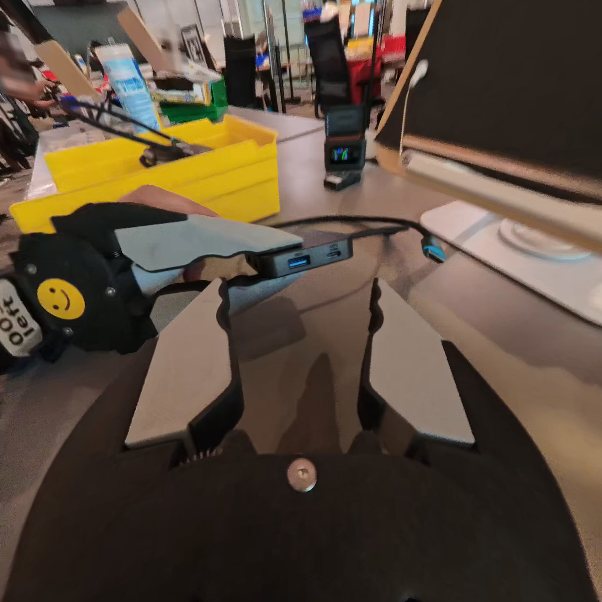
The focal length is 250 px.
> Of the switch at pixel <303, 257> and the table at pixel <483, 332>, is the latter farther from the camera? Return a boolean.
True
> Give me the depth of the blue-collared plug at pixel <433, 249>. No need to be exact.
Roughly 260 mm
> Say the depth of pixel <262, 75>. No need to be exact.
Roughly 3889 mm
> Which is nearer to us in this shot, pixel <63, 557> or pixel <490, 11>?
Pixel <63, 557>
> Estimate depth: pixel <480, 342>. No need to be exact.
Roughly 203 mm
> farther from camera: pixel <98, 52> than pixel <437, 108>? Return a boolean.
True
